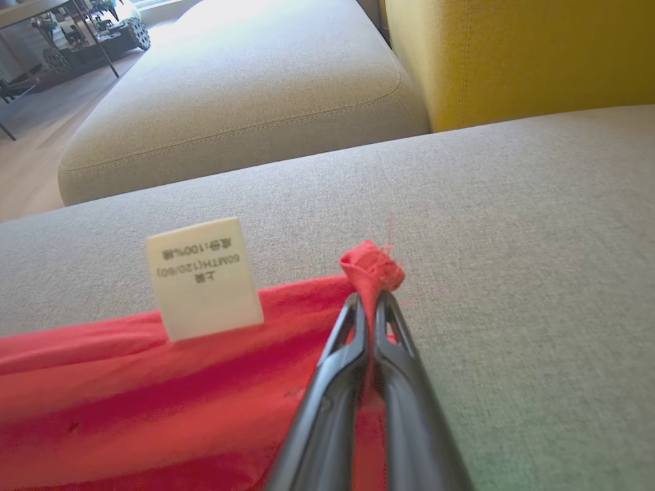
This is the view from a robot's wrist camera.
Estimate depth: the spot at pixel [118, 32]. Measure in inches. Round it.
The depth is 89 in.
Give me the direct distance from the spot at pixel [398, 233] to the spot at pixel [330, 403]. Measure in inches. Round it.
Roughly 6 in in a straight line.
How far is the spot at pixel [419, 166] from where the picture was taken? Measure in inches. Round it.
Roughly 10 in.
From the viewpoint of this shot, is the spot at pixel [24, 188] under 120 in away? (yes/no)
yes
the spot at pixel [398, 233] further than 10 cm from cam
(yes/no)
yes
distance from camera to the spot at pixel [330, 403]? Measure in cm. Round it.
Looks like 7 cm.
